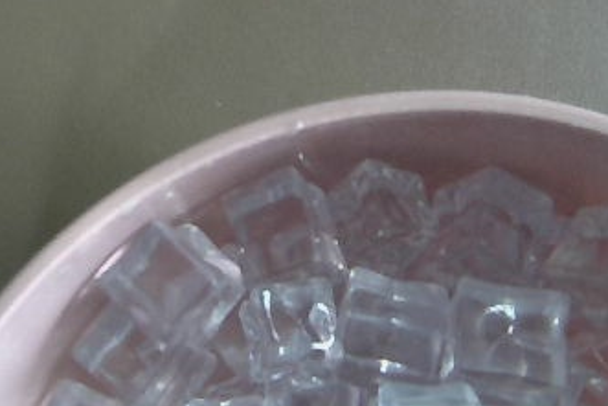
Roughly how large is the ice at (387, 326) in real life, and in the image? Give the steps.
Physical span ≈ 2.5 cm
Edge pixels: (338, 326), (449, 326)
Span in the image = 449 − 338 = 111 px
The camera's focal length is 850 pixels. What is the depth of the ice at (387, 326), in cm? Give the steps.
Distance from the camera = focal length × physical span / span in the image = 850 × 2.5 / 111 = 19.1 cm
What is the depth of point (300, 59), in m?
0.25
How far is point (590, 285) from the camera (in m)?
0.19
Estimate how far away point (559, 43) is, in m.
0.25
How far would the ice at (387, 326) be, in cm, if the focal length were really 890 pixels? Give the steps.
Distance from the camera = focal length × physical span / span in the image = 890 × 2.5 / 111 = 20.0 cm
